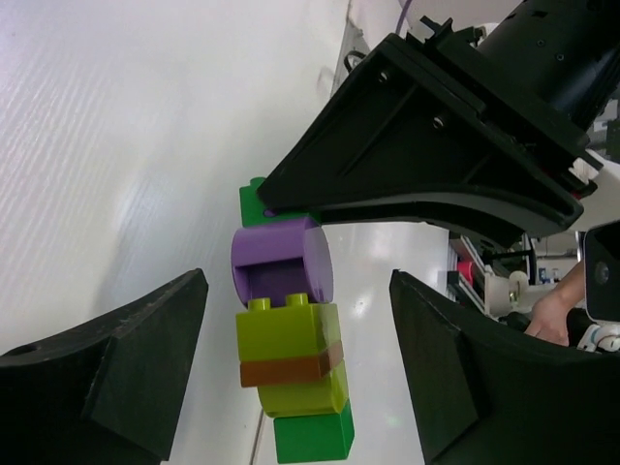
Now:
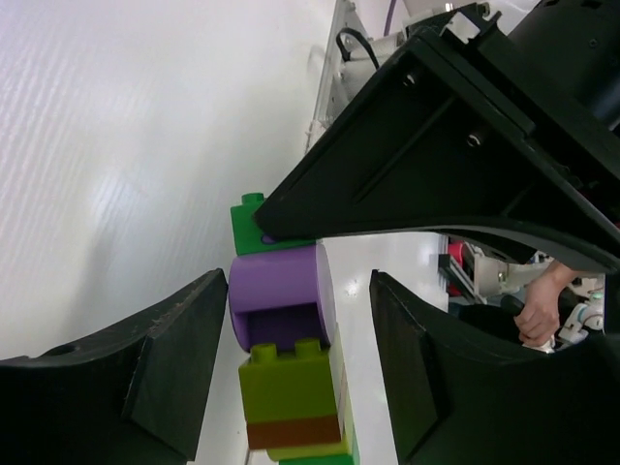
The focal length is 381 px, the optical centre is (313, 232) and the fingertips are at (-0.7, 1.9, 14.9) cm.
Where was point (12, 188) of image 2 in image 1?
[52, 181]
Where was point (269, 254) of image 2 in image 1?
[269, 224]
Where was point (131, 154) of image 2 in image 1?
[155, 157]
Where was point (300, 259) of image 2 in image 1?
[293, 226]
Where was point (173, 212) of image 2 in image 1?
[191, 212]
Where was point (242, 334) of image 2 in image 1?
[242, 289]
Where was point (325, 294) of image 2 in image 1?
[315, 261]
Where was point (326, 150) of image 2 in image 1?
[318, 135]
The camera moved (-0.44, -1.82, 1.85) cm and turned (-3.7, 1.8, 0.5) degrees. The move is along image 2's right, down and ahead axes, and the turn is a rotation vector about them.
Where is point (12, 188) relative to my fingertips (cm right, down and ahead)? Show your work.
In image 1: (52, 181)
Lens distortion: small
Without the rotation = (52, 181) rotated by (3.7, -1.8, -0.5) degrees = (30, 157)
Parallax in y = 157 - 188 = -31 px
Pixels from centre = 157 - 232 = -75 px
Depth = (focal length * move down - pixels from centre * move ahead) / parallax = (381 * (-1.82) - (-75) * 1.85) / (-31) = (-693.42 - (-138.75)) / (-31) = -554.67 / (-31) = 17.9 cm
Right of the camera ~ -14.4 cm
Down from the camera ~ -2.1 cm
From the fingertips = (right, down, depth) - fingertips = (-14.4, -2.1, 17.9) - (-0.7, 1.9, 14.9) = (-13.7, -4.0, 3.0) cm
Between the fingers? no
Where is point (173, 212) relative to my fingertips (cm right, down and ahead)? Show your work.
In image 1: (191, 212)
Lens distortion: small
Without the rotation = (191, 212) rotated by (3.7, -1.8, -0.5) degrees = (177, 188)
Parallax in y = 188 - 212 = -24 px
Pixels from centre = 188 - 232 = -44 px
Depth = (focal length * move down - pixels from centre * move ahead) / parallax = (381 * (-1.82) - (-44) * 1.85) / (-24) = (-693.42 - (-81.4)) / (-24) = -612.02 / (-24) = 25.5 cm
Right of the camera = (x - centre x) * depth / focal length = (173 - 313) * 25.5 / 381 = -9.4 cm
Down from the camera = (y - centre y) * depth / focal length = (212 - 232) * 25.5 / 381 = -1.3 cm
From the fingertips = (right, down, depth) - fingertips = (-9.4, -1.3, 25.5) - (-0.7, 1.9, 14.9) = (-8.7, -3.2, 10.6) cm
Between the fingers? no
